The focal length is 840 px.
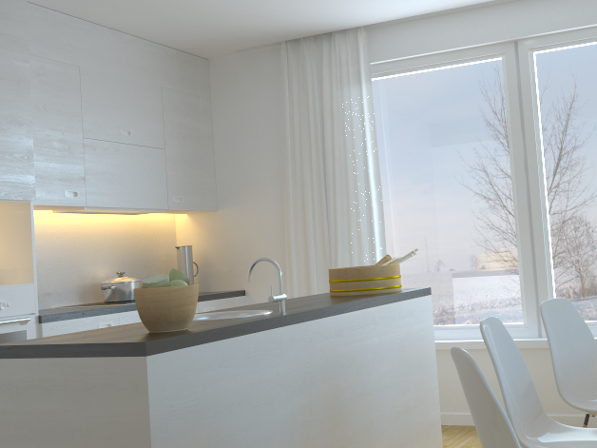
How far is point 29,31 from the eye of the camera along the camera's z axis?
482 cm

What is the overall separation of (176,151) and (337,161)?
114cm

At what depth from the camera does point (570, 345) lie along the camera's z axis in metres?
3.62

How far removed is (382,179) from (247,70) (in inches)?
52.4

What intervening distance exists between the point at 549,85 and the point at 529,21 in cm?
43

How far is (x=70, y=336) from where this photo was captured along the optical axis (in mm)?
2805

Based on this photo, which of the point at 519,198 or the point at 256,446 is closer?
the point at 256,446

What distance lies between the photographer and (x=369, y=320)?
12.2 feet

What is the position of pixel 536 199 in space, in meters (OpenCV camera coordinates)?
(1.52, -0.16, 5.29)

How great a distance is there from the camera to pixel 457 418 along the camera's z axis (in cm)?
546

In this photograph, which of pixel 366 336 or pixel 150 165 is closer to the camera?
pixel 366 336

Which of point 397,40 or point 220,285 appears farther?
point 220,285

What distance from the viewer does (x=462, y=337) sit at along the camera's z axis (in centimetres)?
551

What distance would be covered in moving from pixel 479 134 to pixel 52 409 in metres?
3.72

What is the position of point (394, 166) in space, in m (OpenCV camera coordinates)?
(0.66, -0.39, 5.78)

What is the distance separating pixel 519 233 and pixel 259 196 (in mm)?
1912

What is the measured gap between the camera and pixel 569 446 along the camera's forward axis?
112 inches

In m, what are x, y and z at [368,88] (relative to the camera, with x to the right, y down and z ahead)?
(0.48, -0.93, 5.75)

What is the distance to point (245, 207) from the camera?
624 cm

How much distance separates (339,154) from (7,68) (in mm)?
2285

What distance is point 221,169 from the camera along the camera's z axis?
6.34m

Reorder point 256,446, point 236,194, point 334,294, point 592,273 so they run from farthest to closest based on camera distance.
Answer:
point 236,194, point 592,273, point 334,294, point 256,446

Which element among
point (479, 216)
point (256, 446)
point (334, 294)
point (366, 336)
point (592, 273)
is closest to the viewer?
point (256, 446)
